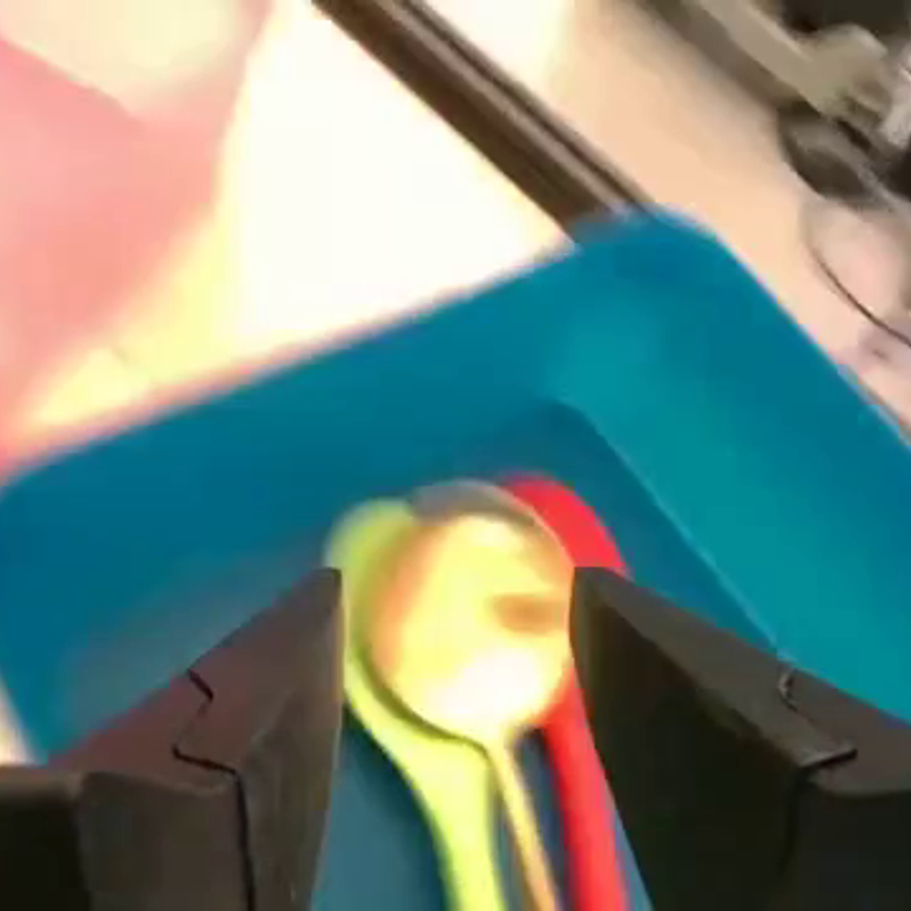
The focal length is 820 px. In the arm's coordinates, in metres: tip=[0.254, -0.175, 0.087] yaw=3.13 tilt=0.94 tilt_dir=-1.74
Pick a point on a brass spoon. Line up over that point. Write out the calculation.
Brass spoon: at (464, 641)
Going straight down, the gripper lands at: (359, 728)
Error right in the image ≈ 0.021 m
Error up in the image ≈ 0.017 m
Image right, in the arm's axes = (cos(yaw), sin(yaw)) = (cos(3.13), sin(3.13)) = (-1.000, 0.012)
Image up, in the arm's axes = (-sin(yaw), cos(yaw)) = (-0.012, -1.000)
Move = error right × image right + error up × image up = 0.021 × (-1.000, 0.012) + 0.017 × (-0.012, -1.000) = (-0.021, -0.017) m
New position = tip + move = (0.254, -0.175) + (-0.021, -0.017) = (0.233, -0.192) m
Distance to move = √((-0.021)² + (-0.017)²) = 0.027 m
Lined up to begin with (within 0.02 m)? 0.027 ≥ 0.02, so no
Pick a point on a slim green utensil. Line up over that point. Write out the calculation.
Slim green utensil: at (441, 760)
Going straight down, the gripper lands at: (359, 728)
Error right in the image ≈ 0.017 m
Error up in the image ≈ -0.006 m
Image right, in the arm's axes = (cos(yaw), sin(yaw)) = (cos(3.13), sin(3.13)) = (-1.000, 0.012)
Image up, in the arm's axes = (-sin(yaw), cos(yaw)) = (-0.012, -1.000)
Move = error right × image right + error up × image up = 0.017 × (-1.000, 0.012) + (-0.006) × (-0.012, -1.000) = (-0.017, 0.006) m
New position = tip + move = (0.254, -0.175) + (-0.017, 0.006) = (0.237, -0.169) m
Distance to move = √((-0.017)² + 0.006²) = 0.018 m
Lined up to begin with (within 0.02 m)? 0.018 < 0.02, so yes
